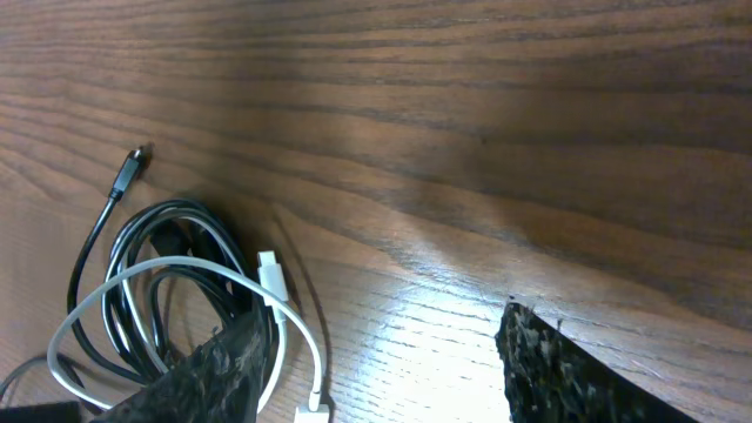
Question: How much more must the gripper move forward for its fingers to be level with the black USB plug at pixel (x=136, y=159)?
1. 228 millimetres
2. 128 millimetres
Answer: 2. 128 millimetres

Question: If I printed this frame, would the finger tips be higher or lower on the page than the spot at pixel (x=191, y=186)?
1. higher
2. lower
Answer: 2. lower

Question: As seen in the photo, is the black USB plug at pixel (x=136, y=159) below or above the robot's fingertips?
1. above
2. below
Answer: 1. above

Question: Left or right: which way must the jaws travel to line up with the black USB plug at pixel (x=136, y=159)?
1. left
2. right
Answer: 1. left

